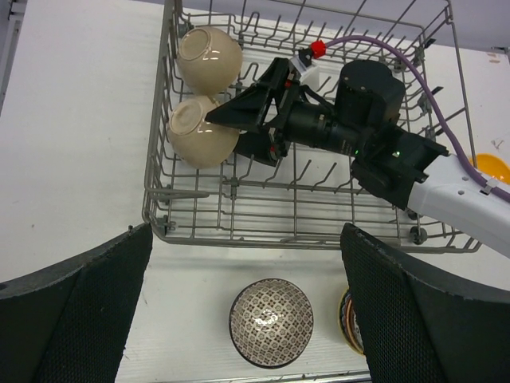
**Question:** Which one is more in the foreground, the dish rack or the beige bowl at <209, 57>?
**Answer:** beige bowl

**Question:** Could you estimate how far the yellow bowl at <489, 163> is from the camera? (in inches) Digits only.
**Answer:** 25.2

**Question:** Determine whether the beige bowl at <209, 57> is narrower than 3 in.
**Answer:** nope

